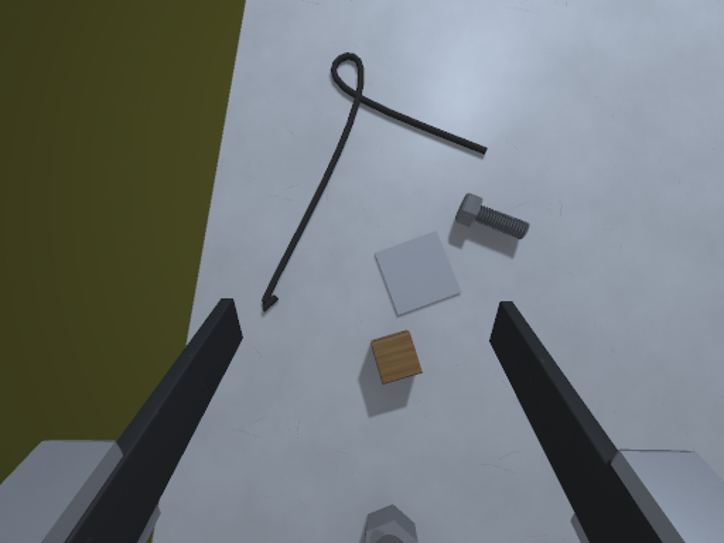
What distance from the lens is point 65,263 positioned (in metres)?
0.956

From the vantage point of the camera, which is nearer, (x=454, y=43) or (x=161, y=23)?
(x=454, y=43)

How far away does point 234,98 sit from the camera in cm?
30.8

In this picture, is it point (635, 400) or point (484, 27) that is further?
point (484, 27)

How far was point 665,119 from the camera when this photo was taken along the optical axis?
0.919 feet

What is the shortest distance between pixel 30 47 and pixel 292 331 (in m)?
1.587

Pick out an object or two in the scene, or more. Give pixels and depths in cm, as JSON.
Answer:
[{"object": "bolt", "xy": [489, 218], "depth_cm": 26.0}, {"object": "cube", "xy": [395, 357], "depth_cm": 23.5}, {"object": "tile", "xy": [417, 272], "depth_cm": 27.2}]

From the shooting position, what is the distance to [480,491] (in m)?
0.248

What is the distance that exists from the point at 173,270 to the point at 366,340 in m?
0.881

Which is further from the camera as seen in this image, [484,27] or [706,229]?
[484,27]

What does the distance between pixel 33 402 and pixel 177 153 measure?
2.798 ft

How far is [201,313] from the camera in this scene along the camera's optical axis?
281mm

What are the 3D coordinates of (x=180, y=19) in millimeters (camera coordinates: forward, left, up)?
(1050, 620, 861)

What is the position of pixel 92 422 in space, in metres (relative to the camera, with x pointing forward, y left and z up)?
(0.886, 0.776, -0.434)

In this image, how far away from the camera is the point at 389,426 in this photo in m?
0.259

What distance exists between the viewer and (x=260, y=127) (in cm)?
30.2

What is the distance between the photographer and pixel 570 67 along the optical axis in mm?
292

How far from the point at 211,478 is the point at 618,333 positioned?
1.198 ft
